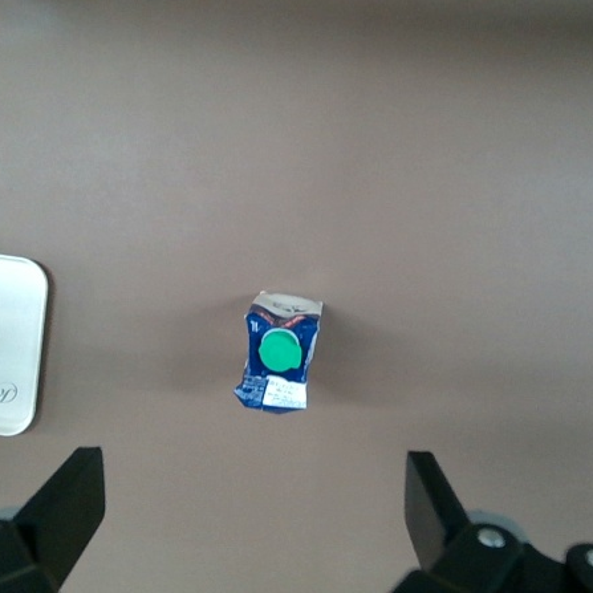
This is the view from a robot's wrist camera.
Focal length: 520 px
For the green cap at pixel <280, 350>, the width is 3 cm.
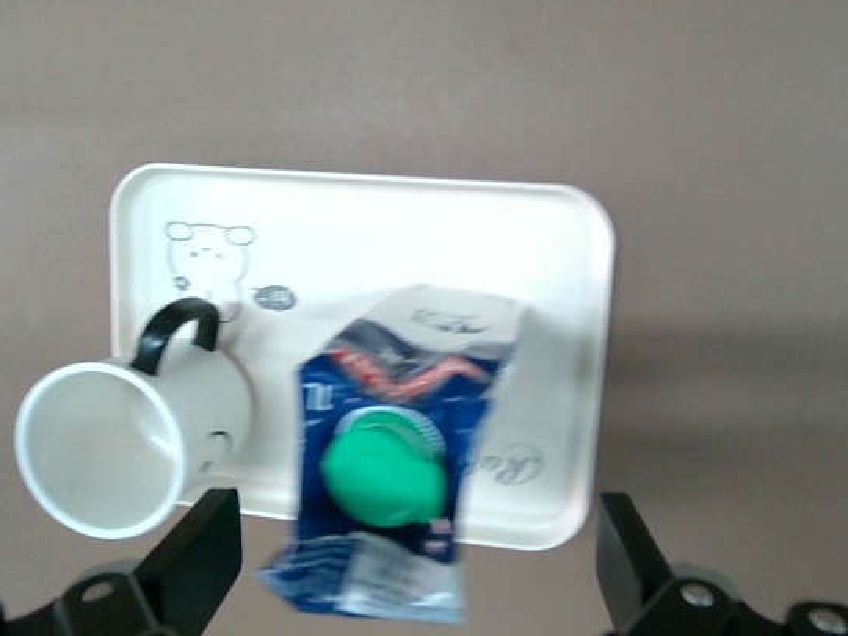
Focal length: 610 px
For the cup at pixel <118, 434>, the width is 8 cm.
